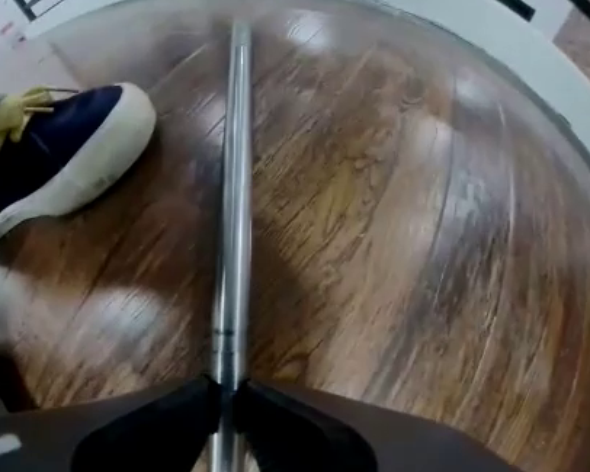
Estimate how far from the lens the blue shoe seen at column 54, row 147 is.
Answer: The blue shoe seen at column 54, row 147 sits about 9.1 cm away.
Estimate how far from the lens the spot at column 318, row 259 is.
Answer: The spot at column 318, row 259 sits about 12.1 cm away.
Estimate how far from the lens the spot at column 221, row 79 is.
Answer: The spot at column 221, row 79 sits about 17.5 cm away.
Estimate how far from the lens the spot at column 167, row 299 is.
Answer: The spot at column 167, row 299 sits about 10.1 cm away.
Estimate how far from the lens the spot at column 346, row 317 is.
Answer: The spot at column 346, row 317 sits about 11.0 cm away.
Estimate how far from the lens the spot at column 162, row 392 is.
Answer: The spot at column 162, row 392 sits about 5.9 cm away.
